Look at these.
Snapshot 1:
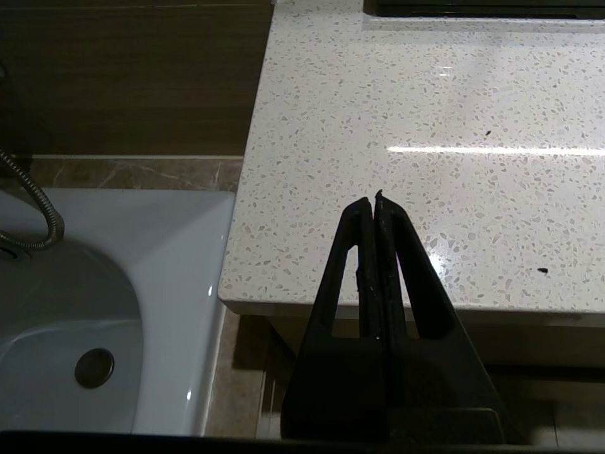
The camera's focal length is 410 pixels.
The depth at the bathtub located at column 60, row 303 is 0.65 m.
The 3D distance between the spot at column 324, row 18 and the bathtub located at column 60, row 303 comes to 0.56 m.
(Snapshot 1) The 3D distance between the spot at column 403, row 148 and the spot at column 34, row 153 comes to 0.63 m.
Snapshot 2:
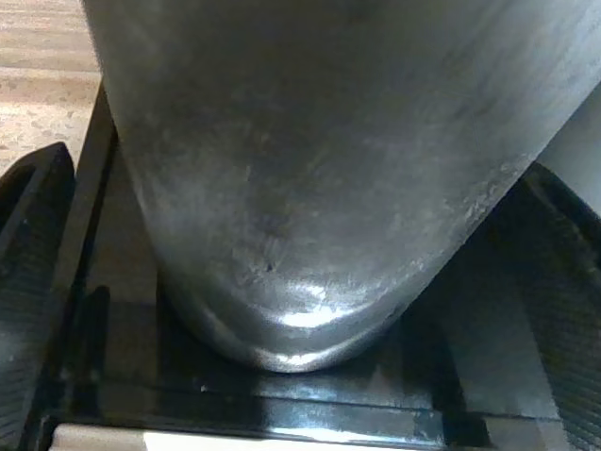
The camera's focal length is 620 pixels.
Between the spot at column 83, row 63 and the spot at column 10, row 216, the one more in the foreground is the spot at column 10, row 216.
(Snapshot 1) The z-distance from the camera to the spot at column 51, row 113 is 0.60 m.
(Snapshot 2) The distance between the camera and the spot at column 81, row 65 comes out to 0.20 m.
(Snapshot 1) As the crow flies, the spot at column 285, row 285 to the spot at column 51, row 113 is 0.51 m.
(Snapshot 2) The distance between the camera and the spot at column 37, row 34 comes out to 0.19 m.
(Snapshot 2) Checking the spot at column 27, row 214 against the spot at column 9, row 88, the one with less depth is the spot at column 27, row 214.
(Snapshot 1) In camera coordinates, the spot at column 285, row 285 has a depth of 0.27 m.
